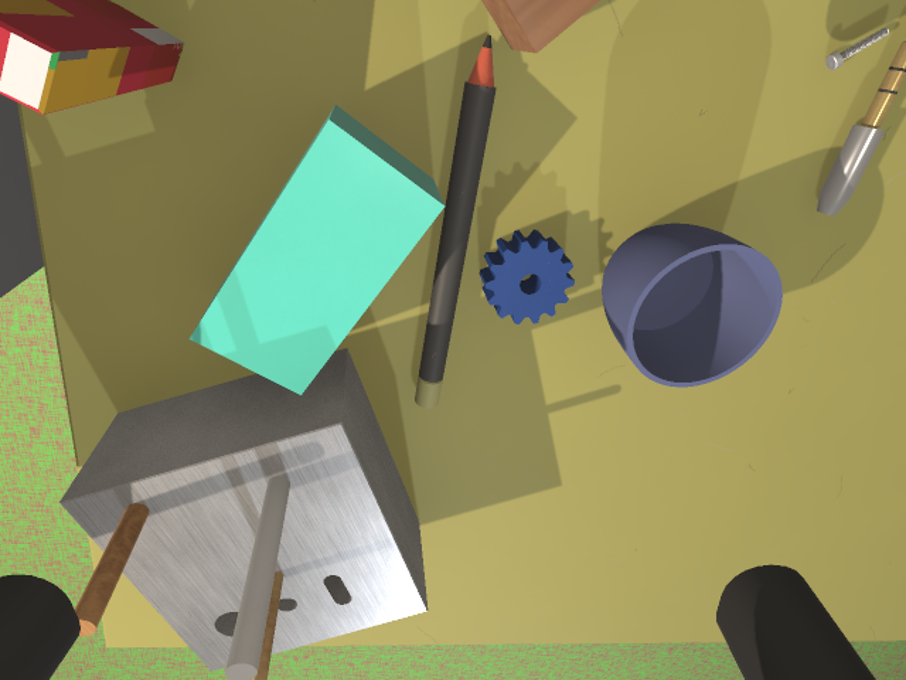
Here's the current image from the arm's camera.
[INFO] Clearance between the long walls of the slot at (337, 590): 0.8 cm
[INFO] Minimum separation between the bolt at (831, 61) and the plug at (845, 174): 0.7 cm
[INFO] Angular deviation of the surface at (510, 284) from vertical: 90°
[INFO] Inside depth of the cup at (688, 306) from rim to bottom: 3.6 cm
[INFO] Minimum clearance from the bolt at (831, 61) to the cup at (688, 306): 7.0 cm
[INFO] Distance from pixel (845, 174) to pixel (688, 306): 7.7 cm
